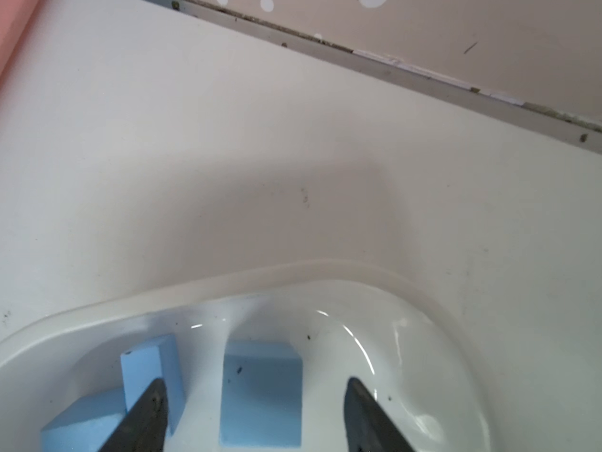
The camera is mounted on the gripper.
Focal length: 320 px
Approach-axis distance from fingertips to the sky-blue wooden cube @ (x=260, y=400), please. 0.6 inches.
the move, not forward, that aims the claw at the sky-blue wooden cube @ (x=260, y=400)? 0.0 inches to the right and 0.9 inches down.
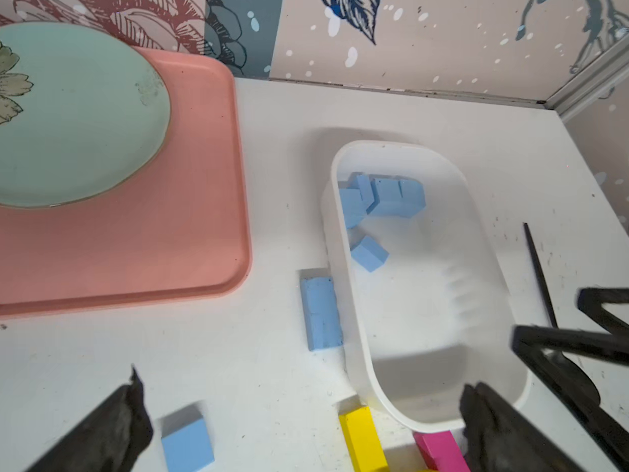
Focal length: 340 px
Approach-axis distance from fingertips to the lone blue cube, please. 3.2 inches.
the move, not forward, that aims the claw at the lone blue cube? 3.1 inches to the left and 6.3 inches down.
